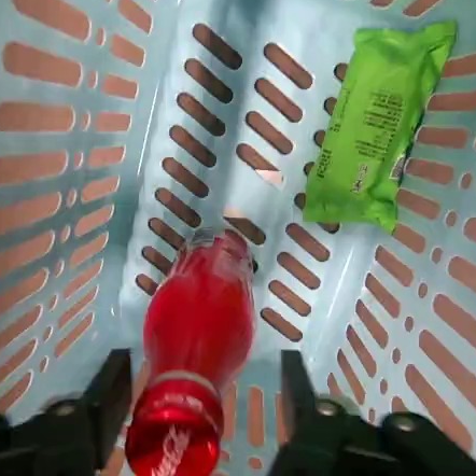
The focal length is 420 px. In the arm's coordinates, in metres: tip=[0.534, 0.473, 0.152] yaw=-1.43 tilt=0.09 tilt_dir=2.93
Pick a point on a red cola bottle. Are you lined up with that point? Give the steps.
Red cola bottle: at (198, 336)
Going straight down, the gripper lands at: (208, 365)
Error right in the picture ≈ -0.002 m
Error up in the picture ≈ 0.011 m
Picture right, in the arm's axes = (cos(yaw), sin(yaw)) = (cos(-1.43), sin(-1.43)) = (0.140, -0.990)
Picture up, in the arm's axes = (-sin(yaw), cos(yaw)) = (0.990, 0.140)
Move = error right · picture right + error up · picture up = -0.002 · (0.140, -0.990) + 0.011 · (0.990, 0.140) = (0.011, 0.004) m
Target = tip + move = (0.534, 0.473) + (0.011, 0.004) = (0.545, 0.477) m
Length of the move = √(0.011² + 0.004²) = 0.012 m
Lined up (within 0.02 m)? 0.012 < 0.02, so yes
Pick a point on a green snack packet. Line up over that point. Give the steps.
Green snack packet: at (375, 125)
Going straight down, the gripper lands at: (208, 365)
Error right in the picture ≈ 0.086 m
Error up in the picture ≈ 0.088 m
Picture right, in the arm's axes = (cos(yaw), sin(yaw)) = (cos(-1.43), sin(-1.43)) = (0.140, -0.990)
Picture up, in the arm's axes = (-sin(yaw), cos(yaw)) = (0.990, 0.140)
Move = error right · picture right + error up · picture up = 0.086 · (0.140, -0.990) + 0.088 · (0.990, 0.140) = (0.099, -0.073) m
Target = tip + move = (0.534, 0.473) + (0.099, -0.073) = (0.633, 0.400) m
Length of the move = √(0.099² + (-0.073)²) = 0.123 m
Lined up before moving (within 0.02 m)? 0.123 ≥ 0.02, so no
